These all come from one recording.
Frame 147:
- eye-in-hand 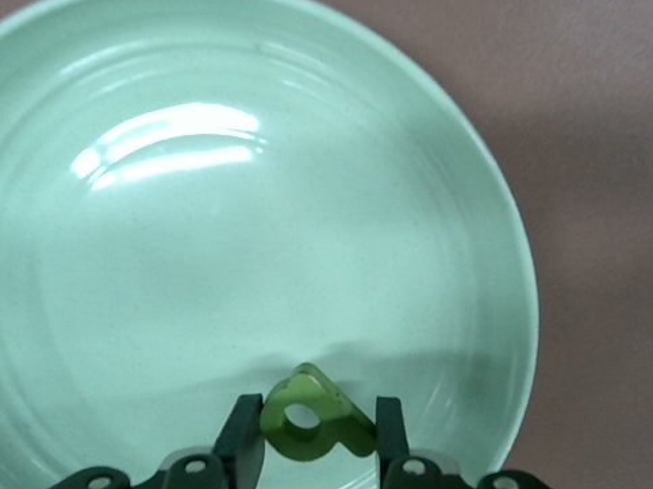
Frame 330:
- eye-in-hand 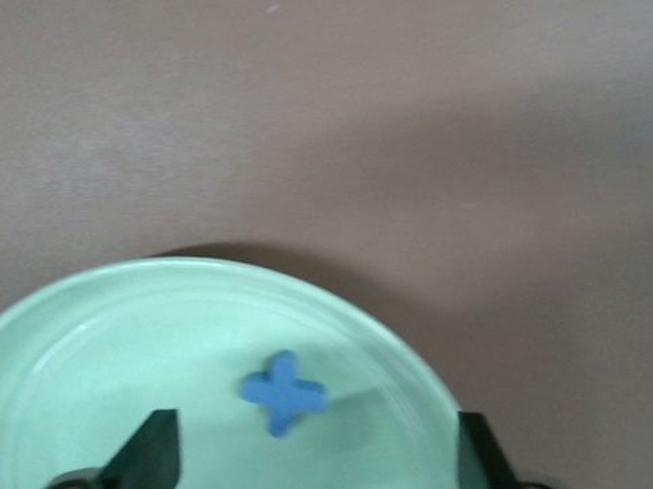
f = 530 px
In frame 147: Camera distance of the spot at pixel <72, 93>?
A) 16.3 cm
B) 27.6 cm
A) 16.3 cm
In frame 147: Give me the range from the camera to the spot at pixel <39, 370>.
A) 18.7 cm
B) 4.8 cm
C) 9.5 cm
A) 18.7 cm
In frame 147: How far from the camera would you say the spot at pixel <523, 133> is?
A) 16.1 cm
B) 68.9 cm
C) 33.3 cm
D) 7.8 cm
A) 16.1 cm
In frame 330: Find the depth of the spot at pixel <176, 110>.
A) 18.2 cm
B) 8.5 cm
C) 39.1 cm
A) 18.2 cm
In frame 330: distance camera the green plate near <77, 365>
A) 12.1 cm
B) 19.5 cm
B) 19.5 cm
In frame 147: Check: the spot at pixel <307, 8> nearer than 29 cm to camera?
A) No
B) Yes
B) Yes
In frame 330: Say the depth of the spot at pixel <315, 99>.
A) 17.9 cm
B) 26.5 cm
A) 17.9 cm
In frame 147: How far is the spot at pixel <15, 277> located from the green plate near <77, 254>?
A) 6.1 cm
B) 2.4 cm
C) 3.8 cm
B) 2.4 cm
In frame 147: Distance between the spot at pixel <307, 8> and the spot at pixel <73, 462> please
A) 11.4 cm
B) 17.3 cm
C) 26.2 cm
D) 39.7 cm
B) 17.3 cm
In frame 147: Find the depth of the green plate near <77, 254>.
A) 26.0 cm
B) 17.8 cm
B) 17.8 cm
